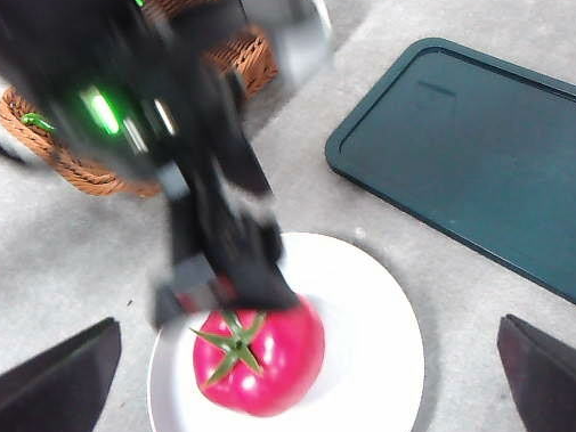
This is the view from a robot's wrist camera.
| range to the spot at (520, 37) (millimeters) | 447 |
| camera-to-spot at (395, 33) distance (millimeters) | 487 |
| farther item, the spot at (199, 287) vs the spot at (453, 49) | spot at (453, 49) |
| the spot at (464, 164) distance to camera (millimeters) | 394 |
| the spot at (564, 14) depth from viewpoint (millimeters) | 447 |
